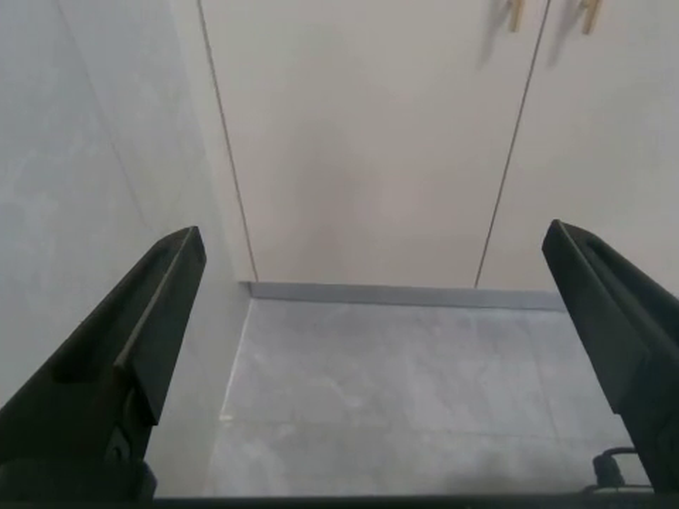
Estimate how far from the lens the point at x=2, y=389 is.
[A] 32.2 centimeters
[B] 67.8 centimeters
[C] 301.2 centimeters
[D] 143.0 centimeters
A

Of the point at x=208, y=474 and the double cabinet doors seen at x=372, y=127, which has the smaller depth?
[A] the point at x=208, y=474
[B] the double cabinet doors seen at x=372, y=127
B

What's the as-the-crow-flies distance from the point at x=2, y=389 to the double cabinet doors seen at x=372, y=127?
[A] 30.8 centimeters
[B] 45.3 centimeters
B

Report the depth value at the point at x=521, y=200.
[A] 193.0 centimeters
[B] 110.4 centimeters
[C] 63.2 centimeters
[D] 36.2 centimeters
C

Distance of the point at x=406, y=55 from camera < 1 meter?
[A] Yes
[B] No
A

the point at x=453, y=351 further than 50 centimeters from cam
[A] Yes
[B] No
A

